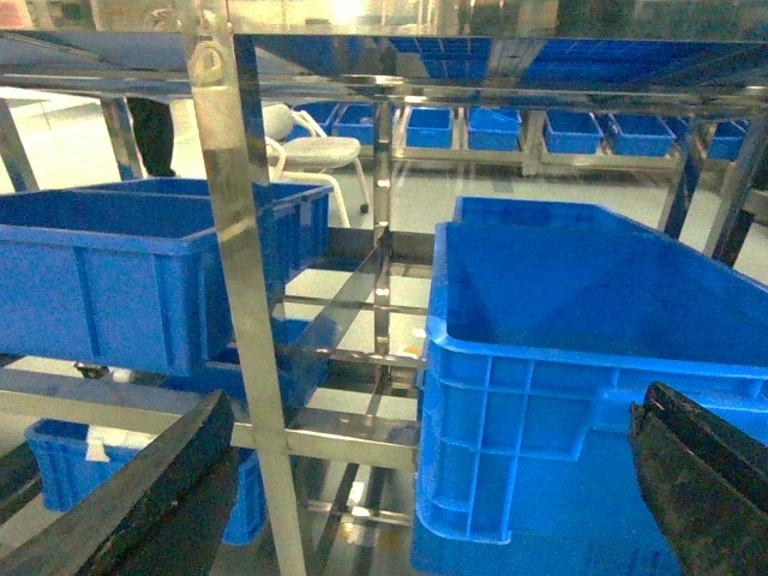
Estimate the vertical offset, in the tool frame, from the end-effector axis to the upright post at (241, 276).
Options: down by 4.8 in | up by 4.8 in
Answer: down by 4.8 in
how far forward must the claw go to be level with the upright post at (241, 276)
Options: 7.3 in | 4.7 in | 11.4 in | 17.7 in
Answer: 11.4 in
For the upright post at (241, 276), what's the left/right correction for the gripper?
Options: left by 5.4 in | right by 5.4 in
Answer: left by 5.4 in
